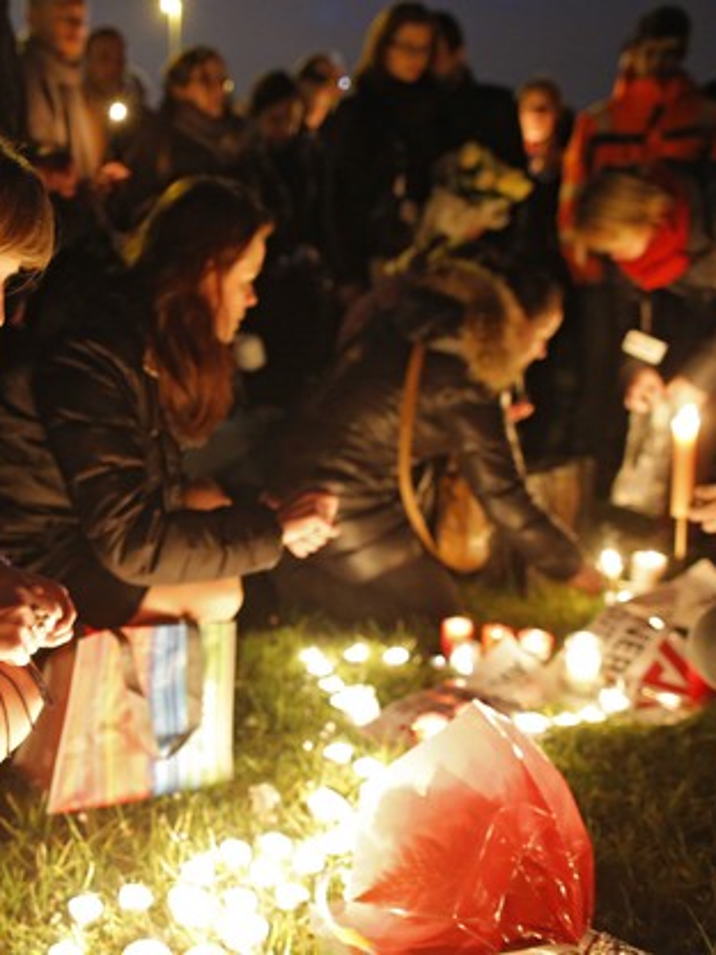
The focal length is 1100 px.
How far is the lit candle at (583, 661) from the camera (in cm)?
320.3
